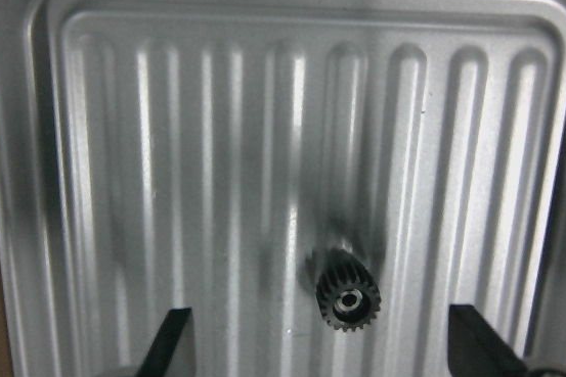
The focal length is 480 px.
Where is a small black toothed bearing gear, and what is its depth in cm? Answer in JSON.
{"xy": [348, 296], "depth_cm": 16.6}
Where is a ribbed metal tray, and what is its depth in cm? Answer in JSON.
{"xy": [201, 104], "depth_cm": 15.7}
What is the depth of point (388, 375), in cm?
18.4
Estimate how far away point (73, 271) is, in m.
0.168
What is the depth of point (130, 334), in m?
0.175
